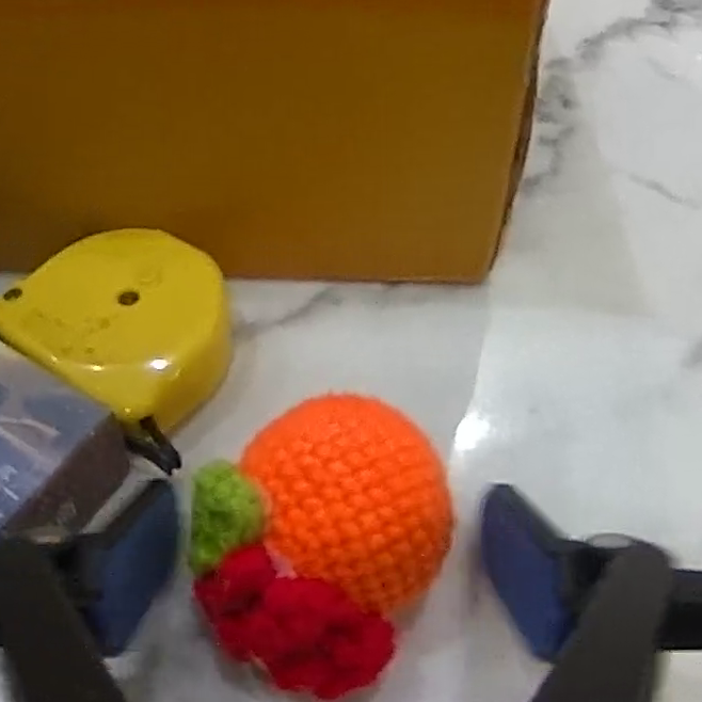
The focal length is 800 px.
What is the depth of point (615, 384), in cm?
19.5
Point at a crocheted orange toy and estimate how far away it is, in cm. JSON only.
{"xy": [323, 530], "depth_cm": 11.5}
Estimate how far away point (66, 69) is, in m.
0.17
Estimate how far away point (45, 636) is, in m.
0.07
